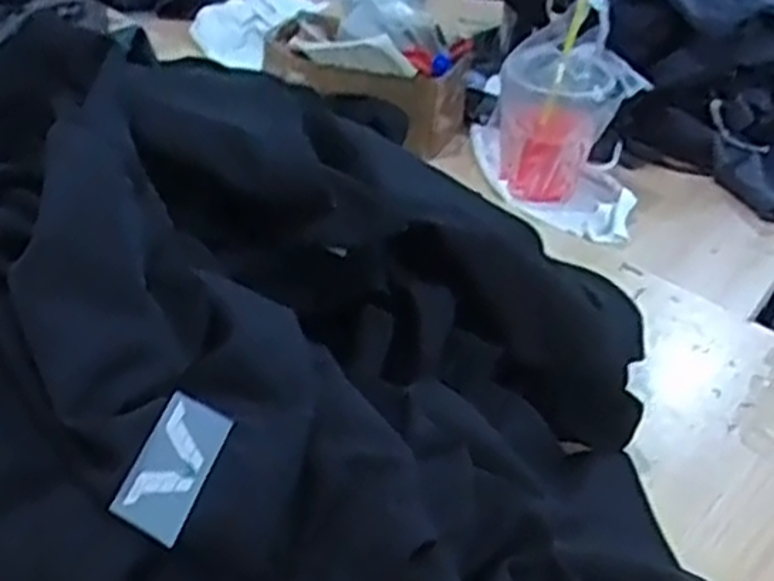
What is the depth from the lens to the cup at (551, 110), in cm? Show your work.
Opposite edges: (574, 4), (574, 187)
True span across the line of sight ≈ 20.1 cm
Span in the image = 187 − 4 = 183 px
Focal length ≈ 930 px
Distance = focal length × true span ÷ span in the image = 930 × 20.1 ÷ 183 = 102.1 cm
